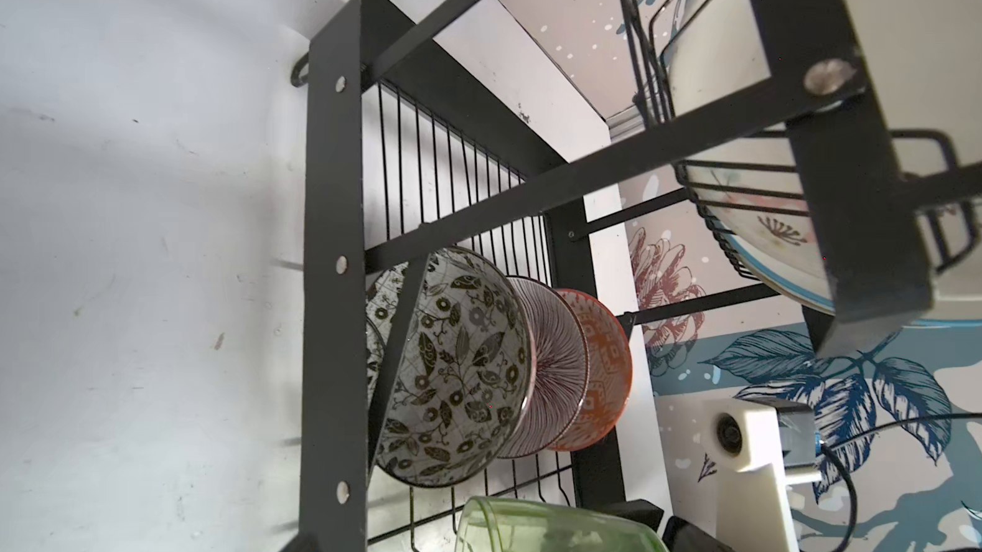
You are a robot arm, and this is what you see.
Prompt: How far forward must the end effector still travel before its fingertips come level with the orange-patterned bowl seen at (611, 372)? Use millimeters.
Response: Close to 186 mm.

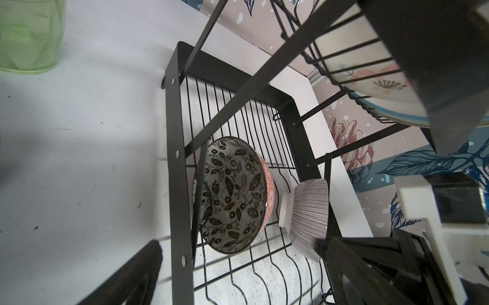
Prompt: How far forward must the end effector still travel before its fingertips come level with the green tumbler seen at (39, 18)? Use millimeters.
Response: Close to 116 mm.

